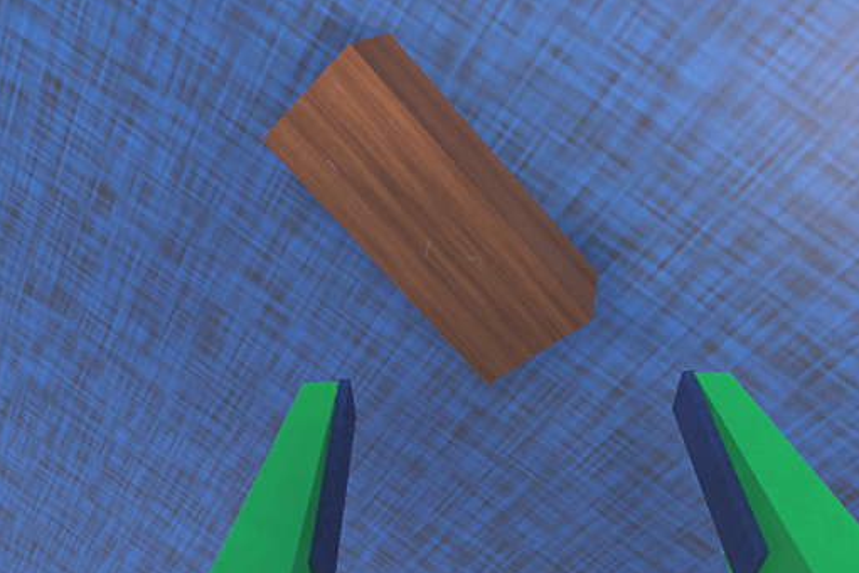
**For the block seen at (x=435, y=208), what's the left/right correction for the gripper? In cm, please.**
1.3 centimetres left

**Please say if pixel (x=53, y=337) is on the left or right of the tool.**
left

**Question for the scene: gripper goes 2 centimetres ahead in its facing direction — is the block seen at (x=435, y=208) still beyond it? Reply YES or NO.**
YES

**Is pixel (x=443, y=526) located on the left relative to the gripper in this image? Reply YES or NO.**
YES

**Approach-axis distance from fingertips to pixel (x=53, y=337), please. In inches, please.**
approx. 2.9 inches

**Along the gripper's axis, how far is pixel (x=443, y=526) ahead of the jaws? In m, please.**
approx. 0.028 metres

